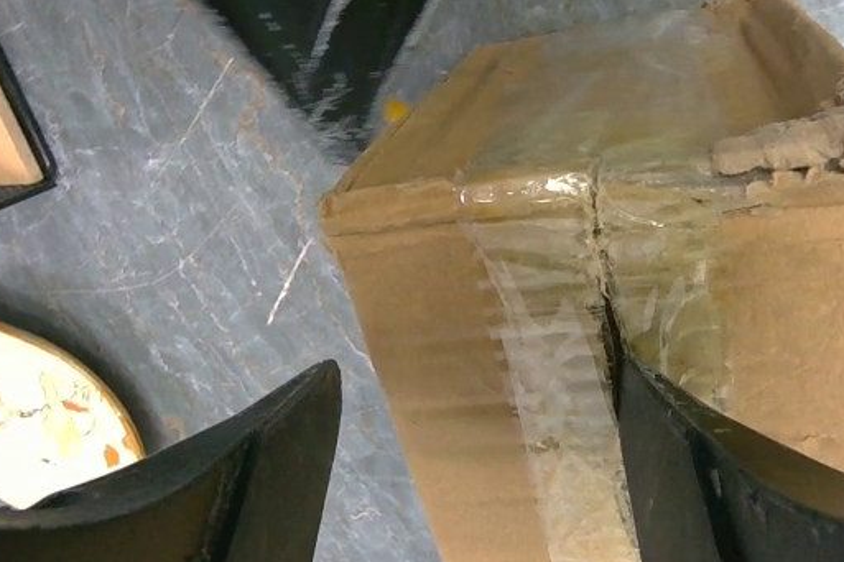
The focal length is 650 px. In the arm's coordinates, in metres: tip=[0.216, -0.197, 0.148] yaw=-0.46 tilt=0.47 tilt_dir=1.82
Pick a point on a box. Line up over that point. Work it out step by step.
Box: pixel (690, 191)
Going straight down, the gripper lands at: (477, 369)
Offset right in the picture: about 0.041 m
Offset up in the picture: about 0.048 m
Picture right, in the arm's axes = (cos(yaw), sin(yaw)) = (cos(-0.46), sin(-0.46)) = (0.896, -0.444)
Picture up, in the arm's axes = (-sin(yaw), cos(yaw)) = (0.444, 0.896)
Move = offset right * picture right + offset up * picture up = 0.041 * (0.896, -0.444) + 0.048 * (0.444, 0.896) = (0.058, 0.025) m
Target = tip + move = (0.216, -0.197) + (0.058, 0.025) = (0.274, -0.172) m
Length of the move = sqrt(0.058^2 + 0.025^2) = 0.063 m
Lined up already (within 0.02 m)? 0.063 >= 0.02, so no
